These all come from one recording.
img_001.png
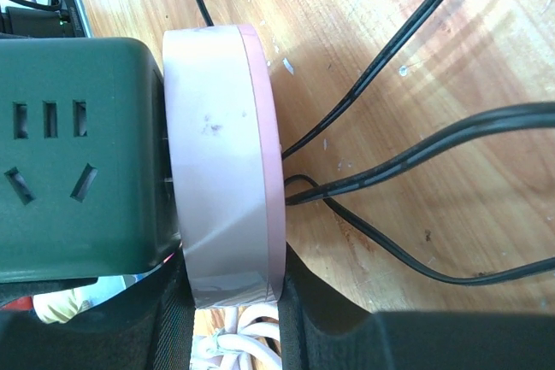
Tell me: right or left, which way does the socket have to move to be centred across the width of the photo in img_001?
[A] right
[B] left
A
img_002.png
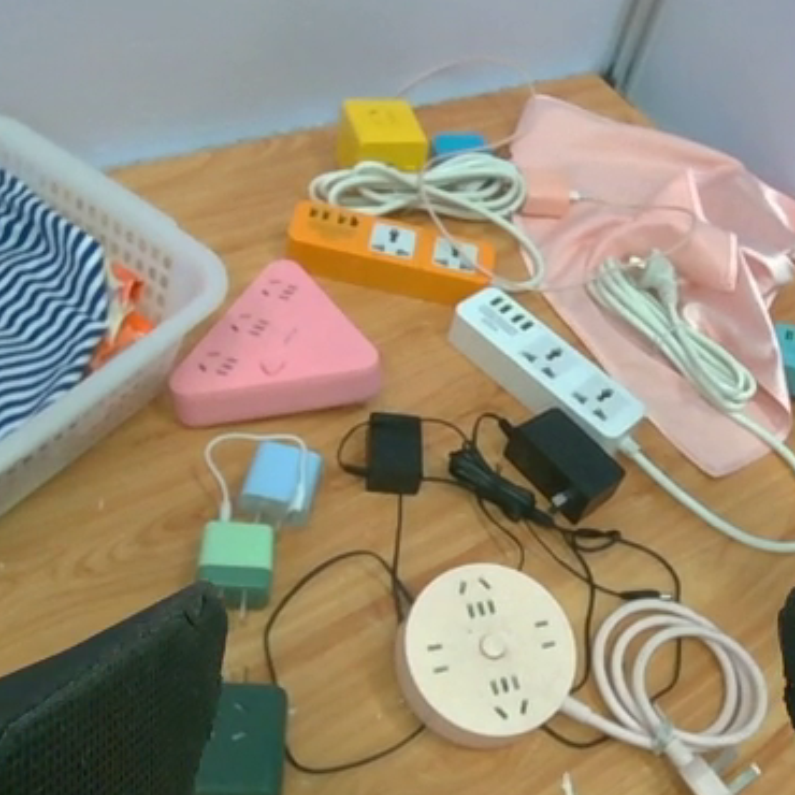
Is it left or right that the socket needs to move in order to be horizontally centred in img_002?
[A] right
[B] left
B
